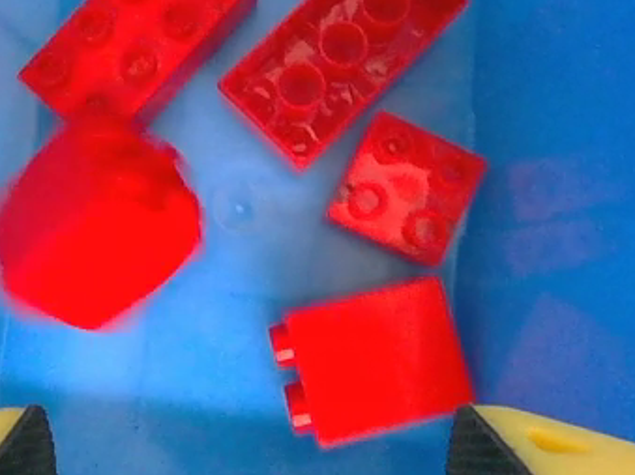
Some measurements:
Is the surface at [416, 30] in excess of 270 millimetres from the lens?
Nope

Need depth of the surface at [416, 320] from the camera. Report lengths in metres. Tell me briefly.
From the viewpoint of this photo, the surface at [416, 320] is 0.183 metres away.

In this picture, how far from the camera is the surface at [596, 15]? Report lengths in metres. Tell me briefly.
In this image, the depth of the surface at [596, 15] is roughly 0.142 metres.

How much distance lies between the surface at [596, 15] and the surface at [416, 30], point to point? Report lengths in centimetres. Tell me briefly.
Taking depth into account, the surface at [596, 15] and the surface at [416, 30] are 6.1 centimetres apart.

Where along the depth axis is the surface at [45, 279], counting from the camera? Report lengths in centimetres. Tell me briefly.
The range from the camera to the surface at [45, 279] is 16.3 centimetres.

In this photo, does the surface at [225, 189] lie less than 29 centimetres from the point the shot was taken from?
Yep

